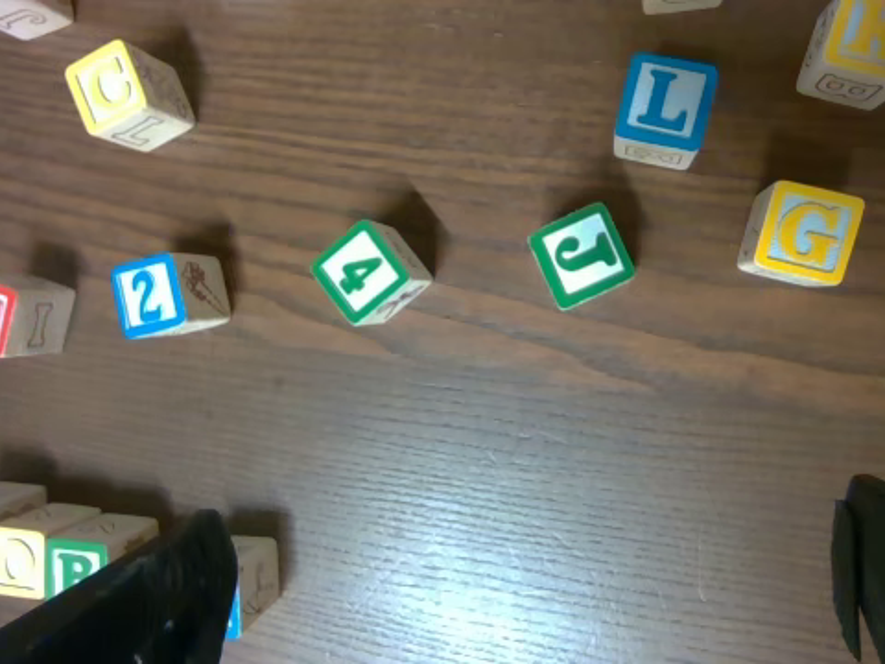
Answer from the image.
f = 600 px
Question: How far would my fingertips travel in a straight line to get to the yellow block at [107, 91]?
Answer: About 25.6 centimeters.

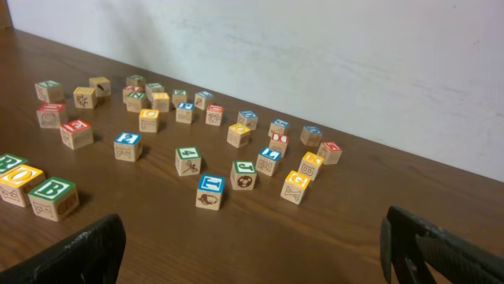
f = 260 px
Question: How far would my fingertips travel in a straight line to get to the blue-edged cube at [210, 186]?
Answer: About 22.6 centimeters.

